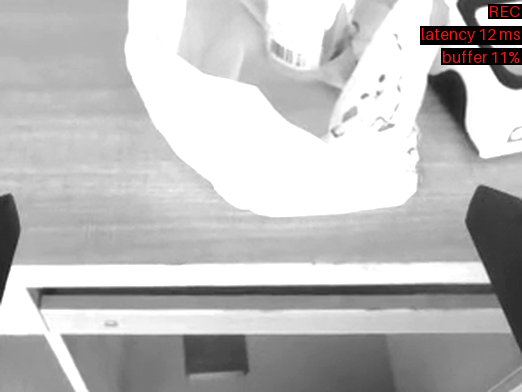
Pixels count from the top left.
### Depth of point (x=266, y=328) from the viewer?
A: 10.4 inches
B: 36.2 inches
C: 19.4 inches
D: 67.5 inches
C: 19.4 inches

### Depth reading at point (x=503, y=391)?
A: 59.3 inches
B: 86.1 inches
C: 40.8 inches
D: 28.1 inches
D: 28.1 inches

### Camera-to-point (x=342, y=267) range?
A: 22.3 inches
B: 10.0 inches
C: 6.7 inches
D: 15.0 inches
D: 15.0 inches

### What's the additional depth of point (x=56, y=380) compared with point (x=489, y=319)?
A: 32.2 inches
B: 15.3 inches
B: 15.3 inches

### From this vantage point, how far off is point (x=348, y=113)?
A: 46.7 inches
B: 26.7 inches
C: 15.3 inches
C: 15.3 inches

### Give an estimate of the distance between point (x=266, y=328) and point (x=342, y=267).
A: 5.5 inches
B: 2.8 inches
A: 5.5 inches

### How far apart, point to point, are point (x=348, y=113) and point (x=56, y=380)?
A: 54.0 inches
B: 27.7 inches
B: 27.7 inches

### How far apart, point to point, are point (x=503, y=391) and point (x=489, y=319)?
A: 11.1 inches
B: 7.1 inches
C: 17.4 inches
A: 11.1 inches

